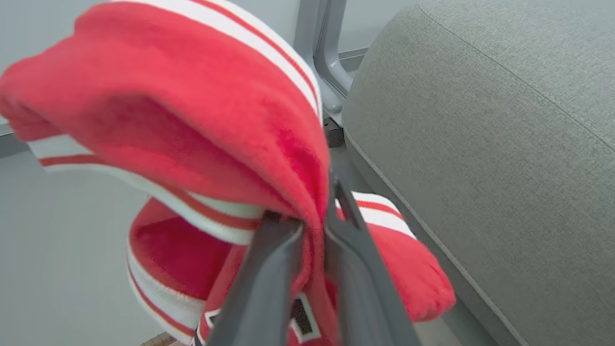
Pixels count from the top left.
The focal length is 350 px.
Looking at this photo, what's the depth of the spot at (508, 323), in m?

0.400

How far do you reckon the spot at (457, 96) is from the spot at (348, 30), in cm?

44.1

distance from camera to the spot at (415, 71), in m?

0.416

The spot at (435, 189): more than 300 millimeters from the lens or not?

Yep

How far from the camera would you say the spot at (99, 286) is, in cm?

44.8

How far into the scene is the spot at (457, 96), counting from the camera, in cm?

37.8

